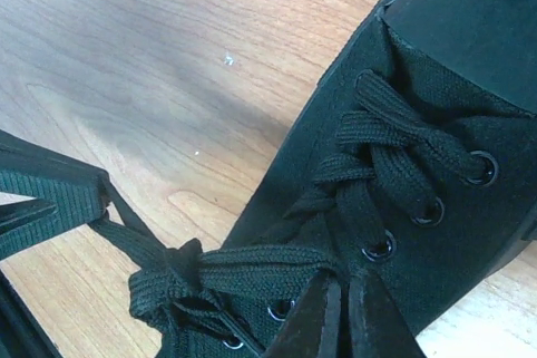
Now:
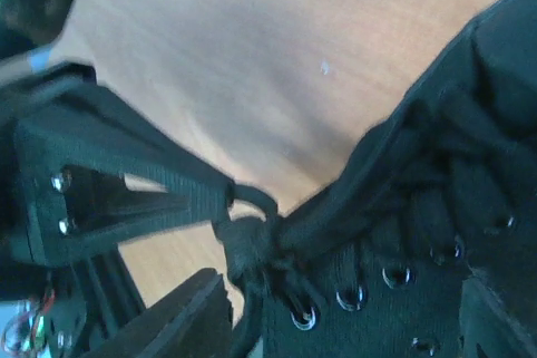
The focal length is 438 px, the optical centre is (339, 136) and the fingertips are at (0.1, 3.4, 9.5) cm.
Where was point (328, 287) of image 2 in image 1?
[259, 302]
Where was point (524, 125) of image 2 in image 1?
[443, 108]
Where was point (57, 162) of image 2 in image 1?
out of view
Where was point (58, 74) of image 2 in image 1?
out of view
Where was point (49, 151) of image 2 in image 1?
out of view
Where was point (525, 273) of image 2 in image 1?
[457, 259]
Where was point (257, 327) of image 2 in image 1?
[185, 353]
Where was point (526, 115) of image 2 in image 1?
[444, 98]
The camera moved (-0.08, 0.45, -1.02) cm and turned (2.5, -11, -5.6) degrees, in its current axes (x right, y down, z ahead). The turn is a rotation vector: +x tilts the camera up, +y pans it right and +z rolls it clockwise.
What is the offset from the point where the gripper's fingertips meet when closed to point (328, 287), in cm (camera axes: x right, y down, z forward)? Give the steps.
In image 1: (259, 302)
Lens distortion: small
Corrected for the turn = (259, 302) rotated by (-2.5, 11, 5.6) degrees = (327, 316)
Parallax in y = 316 − 287 = 29 px
Pixels from centre = 316 − 136 = 180 px
Depth = (focal length × move down − pixels from centre × move ahead) / parallax = (438 × 0.45 − 180 × (-1.02)) / 29 = (197.1 − (-183.6)) / 29 = 380.7 / 29 = 13.1 cm
Right of the camera = (x − centre x) × depth / focal length = (328 − 339) × 13.1 / 438 = -0.3 cm
Down from the camera = (y − centre y) × depth / focal length = (287 − 136) × 13.1 / 438 = 4.5 cm
From the fingertips = (right, down, depth) − fingertips = (-0.3, 4.5, 13.1) − (0.1, 3.4, 9.5) = (-0.4, 1.1, 3.6) cm
Between the fingers? no
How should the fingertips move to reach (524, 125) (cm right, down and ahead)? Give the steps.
In image 1: (443, 108)
Lens distortion: small
Corrected for the turn = (443, 108) rotated by (-2.5, 11, 5.6) degrees = (538, 141)
Parallax in y = 141 − 125 = 16 px
Pixels from centre = 141 − 136 = 5 px
Depth = (focal length × move down − pixels from centre × move ahead) / parallax = (438 × 0.45 − 5 × (-1.02)) / 16 = (197.1 − (-5.1)) / 16 = 202.2 / 16 = 12.6 cm
Right of the camera = (x − centre x) × depth / focal length = (524 − 339) × 12.6 / 438 = 5.3 cm
Down from the camera = (y − centre y) × depth / focal length = (125 − 136) × 12.6 / 438 = -0.3 cm
From the fingertips = (right, down, depth) − fingertips = (5.3, -0.3, 12.6) − (0.1, 3.4, 9.5) = (5.2, -3.7, 3.1) cm
Between the fingers? no
